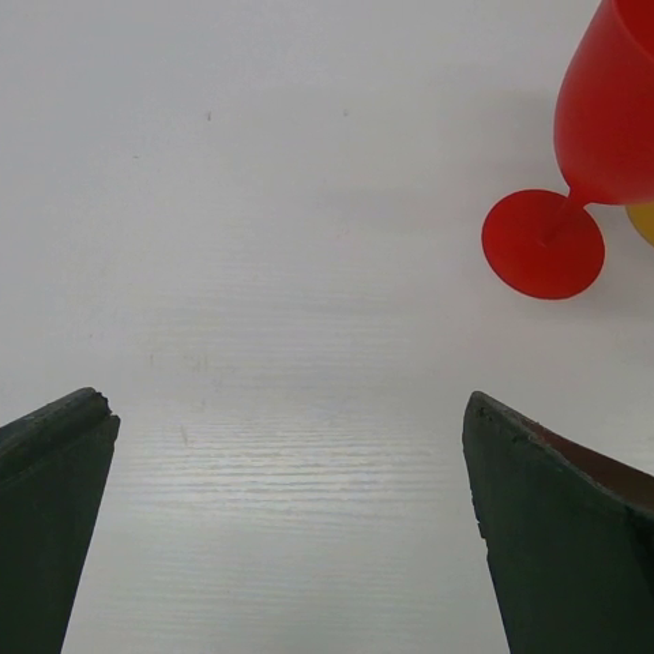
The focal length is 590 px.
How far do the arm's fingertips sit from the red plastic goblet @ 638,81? roughly 16.9 centimeters
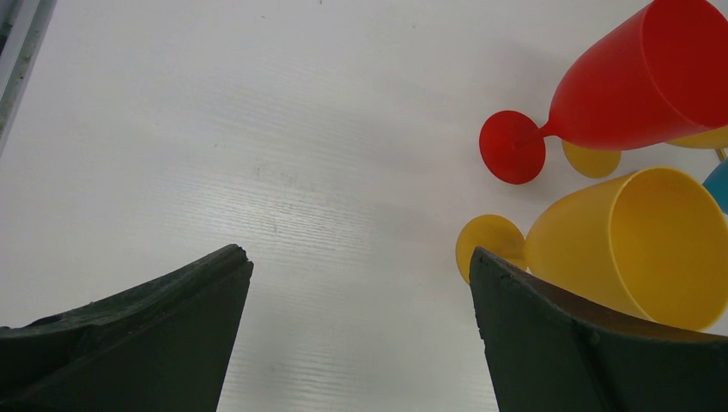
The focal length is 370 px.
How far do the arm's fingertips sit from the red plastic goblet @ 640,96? roughly 18.5 centimeters
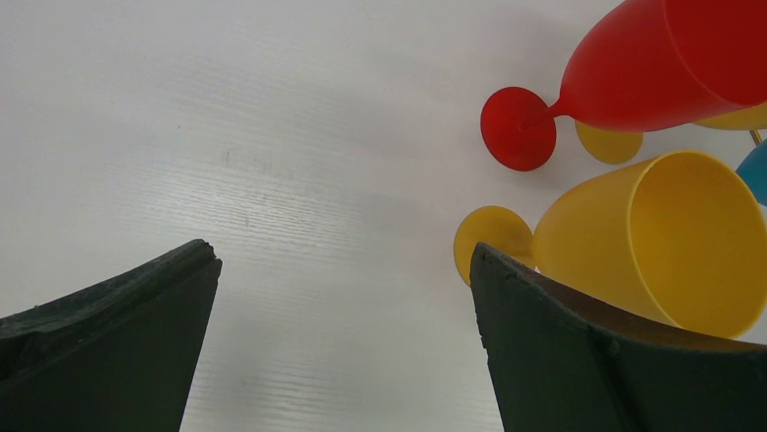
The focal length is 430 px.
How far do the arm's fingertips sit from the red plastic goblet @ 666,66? roughly 18.5 centimeters
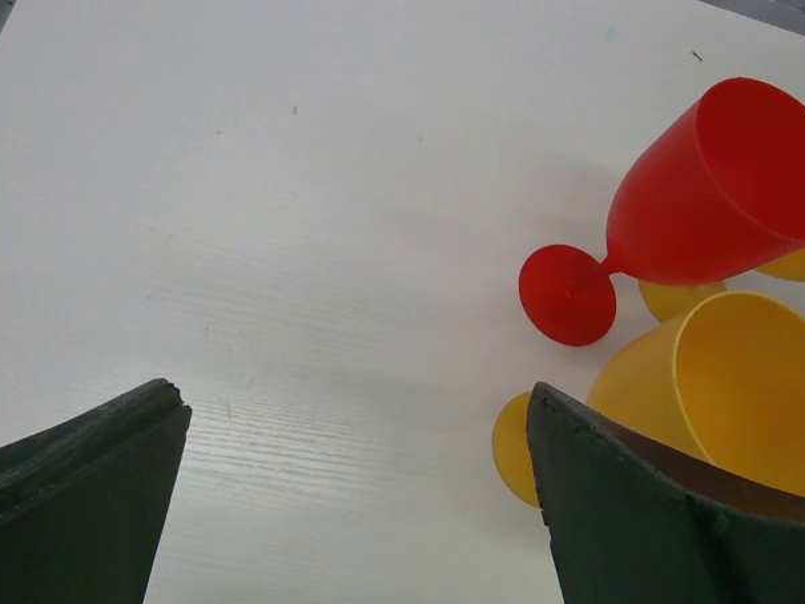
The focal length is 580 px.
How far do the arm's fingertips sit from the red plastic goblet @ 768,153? roughly 26.0 centimeters
